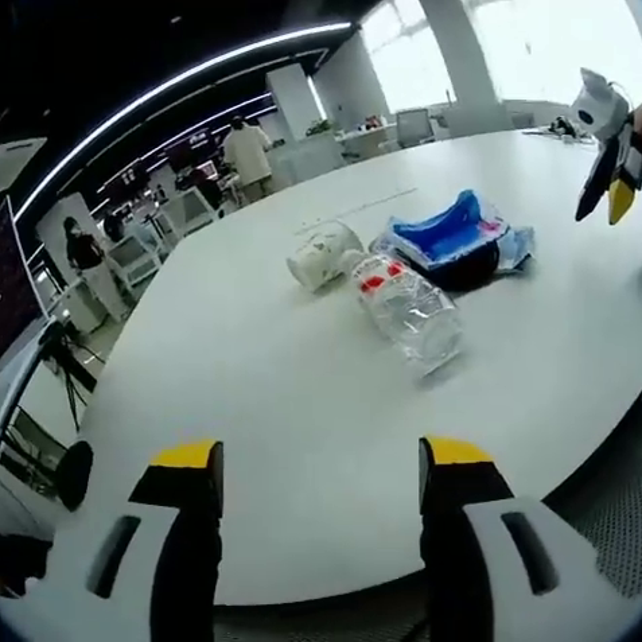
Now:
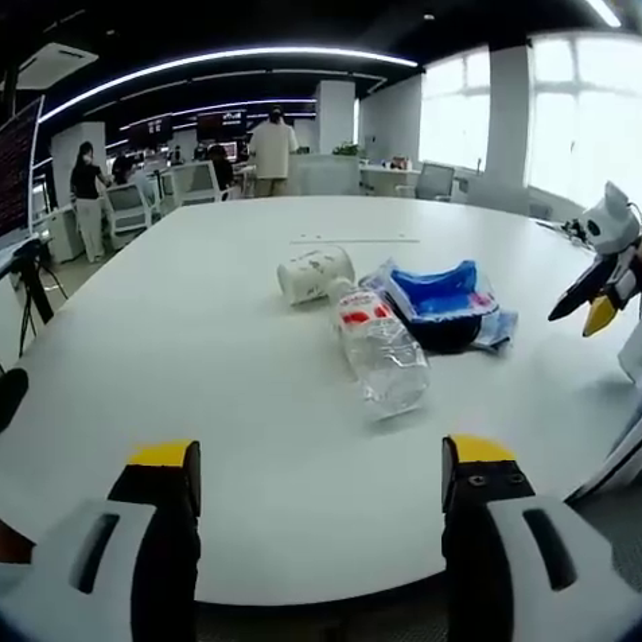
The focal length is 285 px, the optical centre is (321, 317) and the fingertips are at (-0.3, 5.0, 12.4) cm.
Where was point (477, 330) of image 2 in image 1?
[496, 256]
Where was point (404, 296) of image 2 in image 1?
[413, 247]
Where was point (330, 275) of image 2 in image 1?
[338, 251]
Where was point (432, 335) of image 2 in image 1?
[453, 276]
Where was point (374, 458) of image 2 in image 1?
[429, 416]
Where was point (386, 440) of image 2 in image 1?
[436, 395]
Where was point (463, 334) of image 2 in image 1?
[484, 265]
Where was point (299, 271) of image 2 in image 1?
[307, 258]
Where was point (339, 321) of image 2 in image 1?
[358, 292]
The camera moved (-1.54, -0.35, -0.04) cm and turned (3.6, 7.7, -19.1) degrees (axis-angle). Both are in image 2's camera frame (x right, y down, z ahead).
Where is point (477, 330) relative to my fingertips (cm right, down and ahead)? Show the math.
In image 1: (496, 256)
Lens distortion: too large to triangulate
Estimated depth ≈ 29.9 cm
Right of the camera ≈ 18.4 cm
Down from the camera ≈ 1.5 cm
Offset = (right, down, depth) - fingertips = (18.4, 1.5, 29.9) - (-0.3, 5.0, 12.4) = (18.7, -3.5, 17.5) cm
Between the fingers? no
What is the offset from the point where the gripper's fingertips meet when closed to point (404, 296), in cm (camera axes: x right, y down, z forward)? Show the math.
In image 1: (413, 247)
Lens distortion: too large to triangulate
Estimated depth ≈ 29.4 cm
Right of the camera ≈ 8.9 cm
Down from the camera ≈ -2.2 cm
Offset = (right, down, depth) - fingertips = (8.9, -2.2, 29.4) - (-0.3, 5.0, 12.4) = (9.2, -7.2, 17.0) cm
Between the fingers? no
